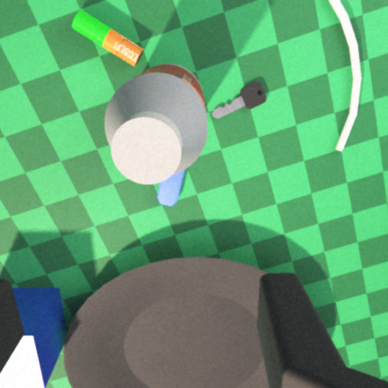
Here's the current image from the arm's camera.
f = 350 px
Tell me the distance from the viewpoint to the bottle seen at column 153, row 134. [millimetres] 151
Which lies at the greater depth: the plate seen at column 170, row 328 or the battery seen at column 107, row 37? plate
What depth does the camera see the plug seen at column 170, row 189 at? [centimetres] 31.2
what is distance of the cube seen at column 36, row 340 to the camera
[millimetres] 312
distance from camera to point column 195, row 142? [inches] 7.3
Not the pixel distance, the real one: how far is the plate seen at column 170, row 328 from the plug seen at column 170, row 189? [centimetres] 16.3
